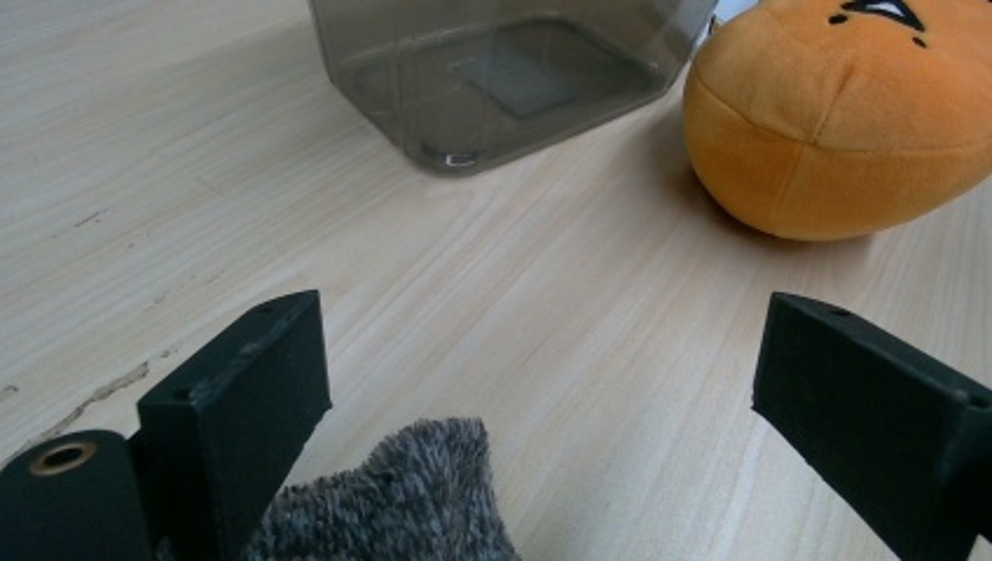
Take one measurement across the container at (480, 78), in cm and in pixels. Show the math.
Actual span ~ 19.4 cm
Opposite edges: (338, 87), (667, 87)
Span in the image = 667 - 338 = 329 px
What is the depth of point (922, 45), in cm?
17.1
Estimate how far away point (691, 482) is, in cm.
16.5
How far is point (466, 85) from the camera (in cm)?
21.0
